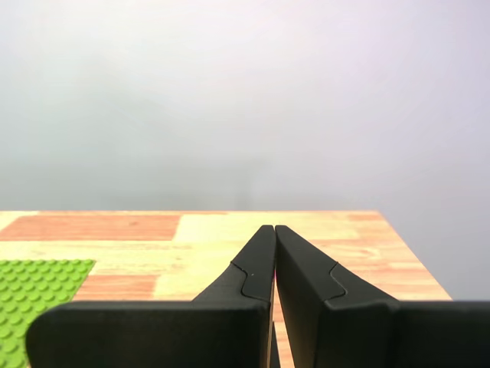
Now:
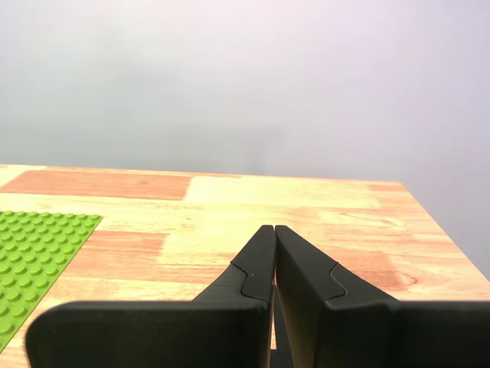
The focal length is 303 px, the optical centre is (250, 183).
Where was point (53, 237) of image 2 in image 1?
[48, 284]
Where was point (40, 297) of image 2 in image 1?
hidden
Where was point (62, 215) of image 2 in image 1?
[56, 262]
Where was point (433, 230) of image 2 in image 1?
[408, 258]
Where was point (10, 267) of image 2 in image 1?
[6, 319]
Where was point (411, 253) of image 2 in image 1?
[387, 282]
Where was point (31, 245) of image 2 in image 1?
[26, 294]
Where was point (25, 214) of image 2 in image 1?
[20, 262]
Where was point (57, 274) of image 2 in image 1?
hidden
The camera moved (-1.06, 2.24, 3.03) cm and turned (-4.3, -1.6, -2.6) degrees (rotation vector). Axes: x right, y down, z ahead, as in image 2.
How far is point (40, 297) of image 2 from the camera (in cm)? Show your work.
Same point in image 1: hidden, so can't triangulate
Depth ≈ 28.7 cm
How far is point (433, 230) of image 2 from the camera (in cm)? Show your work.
Same point in image 1: (408, 258)
Lens distortion: small
With the camera's turn undone = (408, 258) rotated by (4.3, 1.6, 2.6) degrees = (413, 242)
Disparity in x = 413 - 433 = -20 px
Pixels from centre = 413 - 250 = 163 px
Depth = (focal length * move right - pixels from centre * move ahead) / disparity = (303 * (-1.06) - 163 * 3.03) / (-20) = (-321.18 - 493.89) / (-20) = -815.07 / (-20) = 40.8 cm
